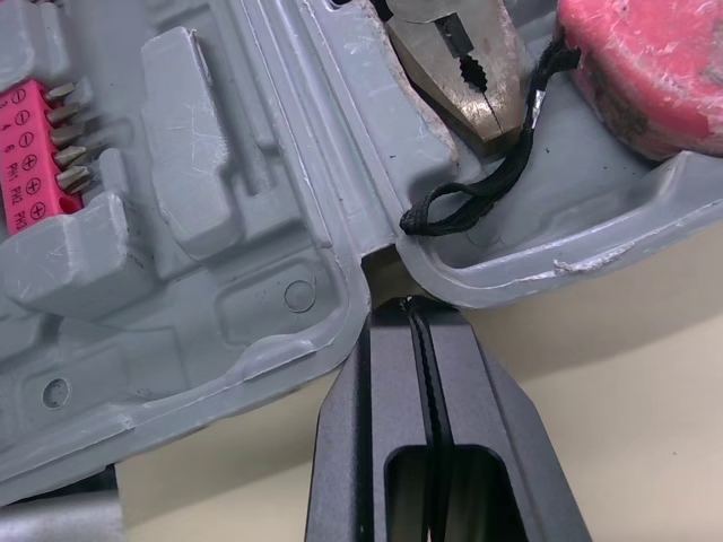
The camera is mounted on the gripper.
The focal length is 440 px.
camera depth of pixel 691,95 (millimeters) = 84
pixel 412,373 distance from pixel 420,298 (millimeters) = 24
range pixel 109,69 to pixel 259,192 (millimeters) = 73
